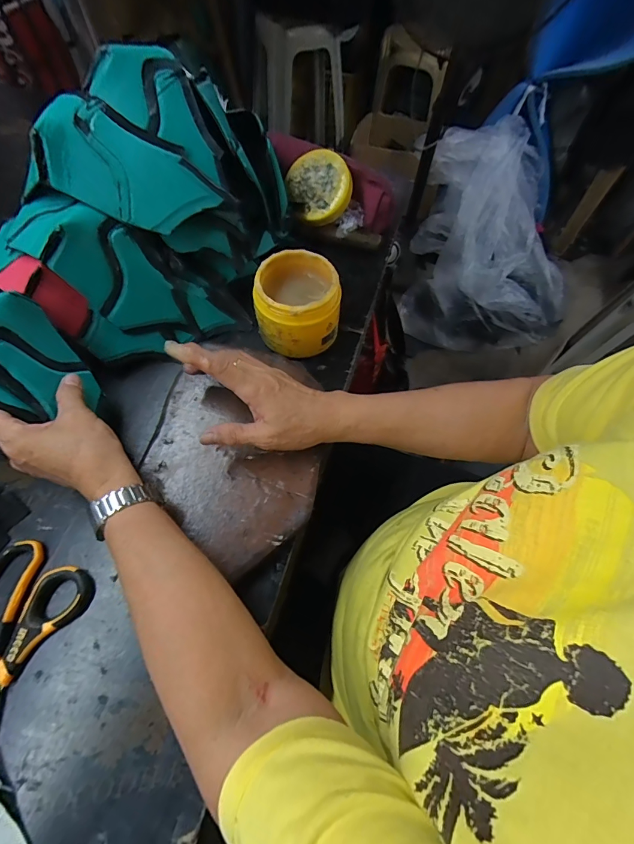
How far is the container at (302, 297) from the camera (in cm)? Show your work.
Opposite edges: (296, 249), (296, 358)
Actual size ≈ 12.6 cm
Size in the image = 358 − 249 = 109 px
Focal length ≈ 390 px
Depth = focal length × actual size / size in the image = 390 × 12.6 / 109 = 45.1 cm
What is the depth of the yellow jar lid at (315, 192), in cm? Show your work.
Opposite edges: (318, 148), (318, 226)
Actual size ≈ 10.5 cm
Size in the image = 226 − 148 = 78 px
Depth = focal length × actual size / size in the image = 390 × 10.5 / 78 = 52.5 cm
